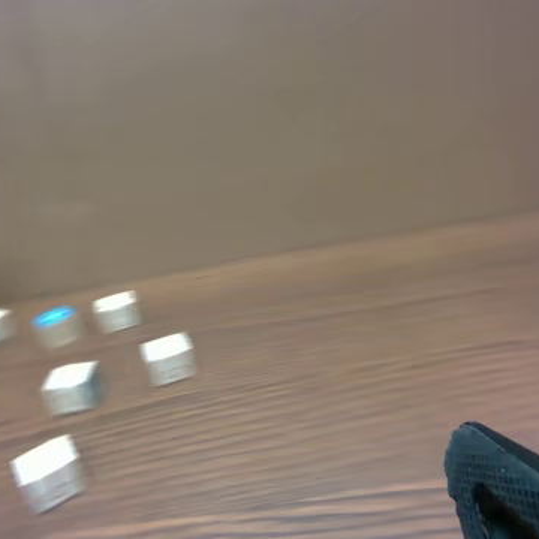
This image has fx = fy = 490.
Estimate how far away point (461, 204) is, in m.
0.603
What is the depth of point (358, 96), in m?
0.552
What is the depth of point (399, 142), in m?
0.573
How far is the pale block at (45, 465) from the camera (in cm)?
32.7
